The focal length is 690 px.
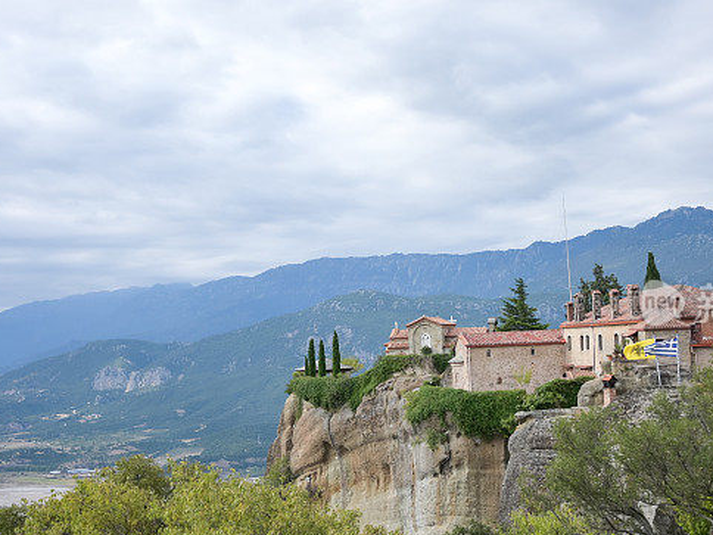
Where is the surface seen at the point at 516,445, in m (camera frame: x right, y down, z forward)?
(8.10, 9.06, 34.45)

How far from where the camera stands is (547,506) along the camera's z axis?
66.5ft

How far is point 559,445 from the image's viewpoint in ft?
61.7

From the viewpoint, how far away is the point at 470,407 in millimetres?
40545

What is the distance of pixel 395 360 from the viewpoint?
50548mm

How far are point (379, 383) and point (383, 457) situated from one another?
210 inches

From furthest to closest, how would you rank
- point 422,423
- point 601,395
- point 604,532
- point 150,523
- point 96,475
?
point 422,423 > point 601,395 > point 96,475 > point 150,523 > point 604,532

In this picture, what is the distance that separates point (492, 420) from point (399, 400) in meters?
8.93

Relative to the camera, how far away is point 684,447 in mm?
16509

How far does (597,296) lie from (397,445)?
18.0 meters

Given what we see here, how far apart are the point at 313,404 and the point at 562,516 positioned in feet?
130

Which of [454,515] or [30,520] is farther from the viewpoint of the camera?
[454,515]

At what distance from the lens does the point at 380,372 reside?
50662 mm

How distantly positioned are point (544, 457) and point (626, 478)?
1562cm

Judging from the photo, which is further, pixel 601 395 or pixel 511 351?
pixel 511 351

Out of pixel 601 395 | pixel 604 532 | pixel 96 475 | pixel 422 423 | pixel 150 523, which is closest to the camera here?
pixel 604 532

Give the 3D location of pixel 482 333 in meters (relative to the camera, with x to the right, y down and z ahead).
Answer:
(8.68, 4.62, 47.28)

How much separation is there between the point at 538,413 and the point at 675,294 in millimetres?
11502

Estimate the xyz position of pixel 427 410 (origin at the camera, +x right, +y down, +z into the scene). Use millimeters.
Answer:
(4450, 8909, 42501)

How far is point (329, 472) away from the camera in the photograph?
179 ft

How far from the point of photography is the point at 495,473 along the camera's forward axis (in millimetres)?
39771

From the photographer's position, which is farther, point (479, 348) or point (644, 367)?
point (479, 348)

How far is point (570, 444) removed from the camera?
1833cm
